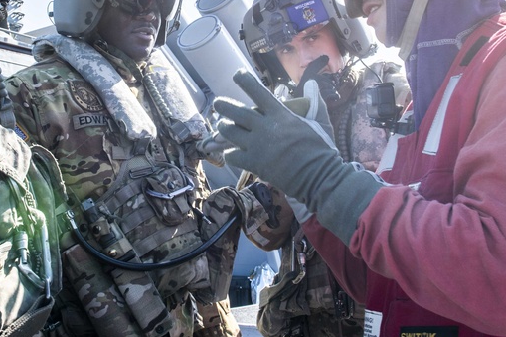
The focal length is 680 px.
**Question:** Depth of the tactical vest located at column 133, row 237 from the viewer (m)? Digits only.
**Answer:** 1.3

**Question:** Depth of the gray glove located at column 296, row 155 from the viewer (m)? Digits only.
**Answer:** 0.9

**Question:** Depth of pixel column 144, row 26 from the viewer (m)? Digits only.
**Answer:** 1.6

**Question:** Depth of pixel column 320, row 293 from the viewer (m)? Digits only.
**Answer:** 1.5

